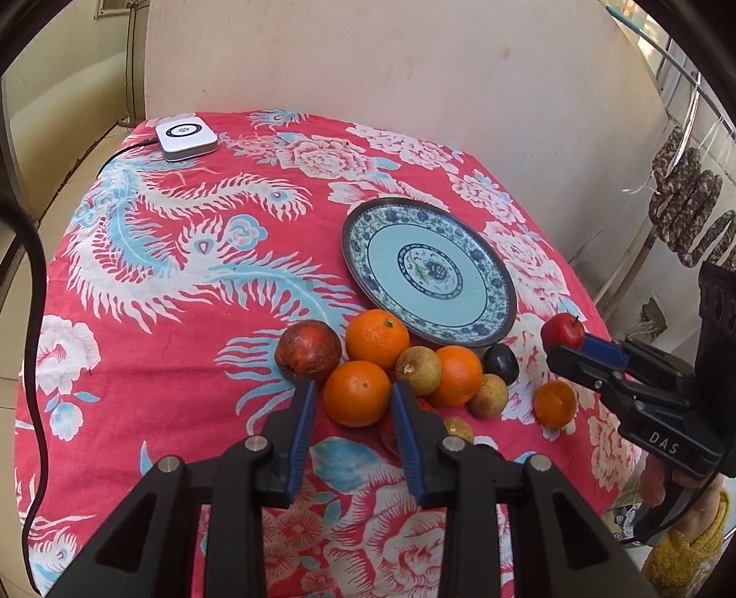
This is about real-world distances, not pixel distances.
Query: How much is the distance from the spot at <496, 472> to the spot at <220, 232>?
Result: Roughly 21.0 centimetres.
Query: depth from camera for the spot at <263, 109>
Result: Roughly 33.1 centimetres.
Query: Give the pixel coordinates of a dark red fruit.
Result: <307, 349>
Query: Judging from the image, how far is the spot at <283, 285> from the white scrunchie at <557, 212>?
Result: Not in the image.
Query: Give the pixel coordinates of an orange.
Result: <357, 392>
